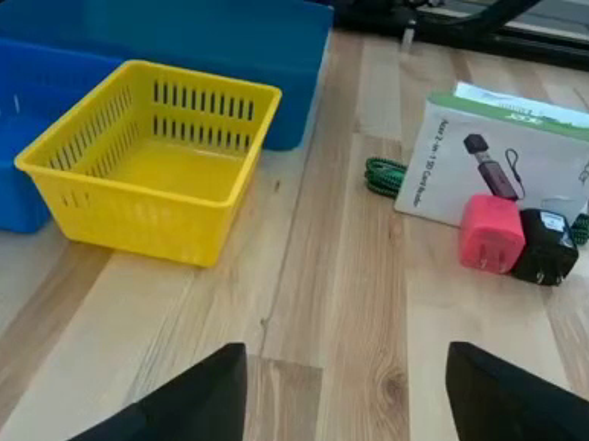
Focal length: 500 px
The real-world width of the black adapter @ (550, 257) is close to three centimetres.
